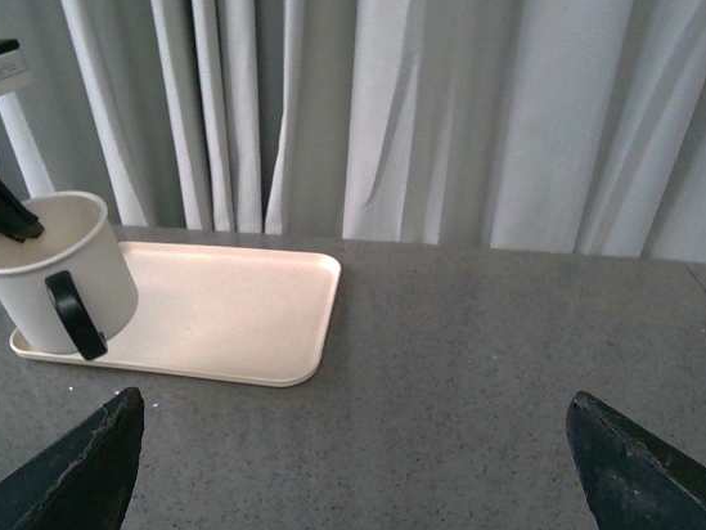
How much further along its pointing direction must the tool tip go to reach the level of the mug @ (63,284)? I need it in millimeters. 219
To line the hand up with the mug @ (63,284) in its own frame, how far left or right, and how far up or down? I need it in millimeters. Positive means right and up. (-176, -97)
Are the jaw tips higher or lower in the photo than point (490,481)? higher
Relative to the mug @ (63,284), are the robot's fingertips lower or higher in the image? lower
